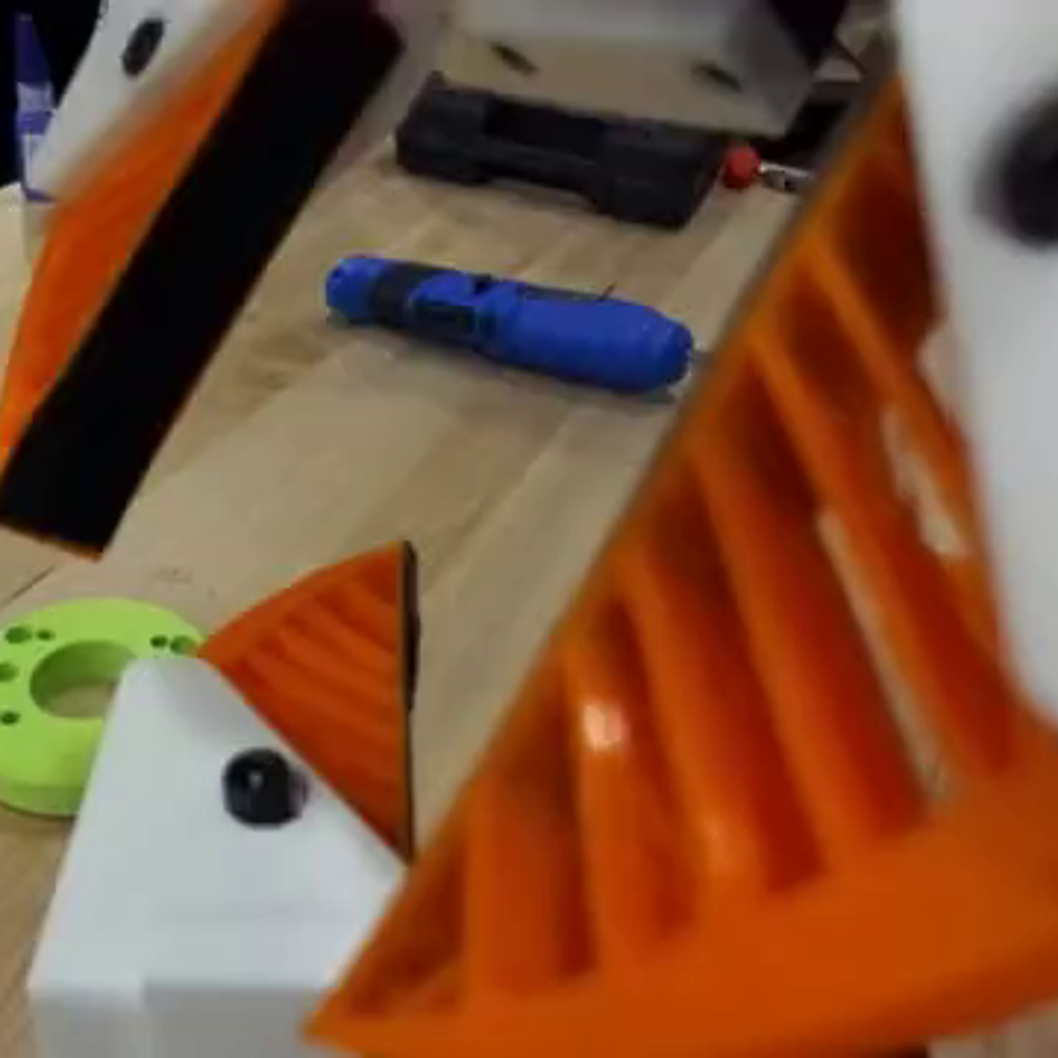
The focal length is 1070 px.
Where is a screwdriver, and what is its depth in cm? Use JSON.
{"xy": [515, 318], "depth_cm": 57.3}
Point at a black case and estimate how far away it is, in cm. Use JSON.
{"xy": [571, 145], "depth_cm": 78.2}
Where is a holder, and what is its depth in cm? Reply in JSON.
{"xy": [10, 747], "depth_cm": 34.1}
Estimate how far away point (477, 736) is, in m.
0.39
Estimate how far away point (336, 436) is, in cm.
53.4
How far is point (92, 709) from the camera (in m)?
0.38
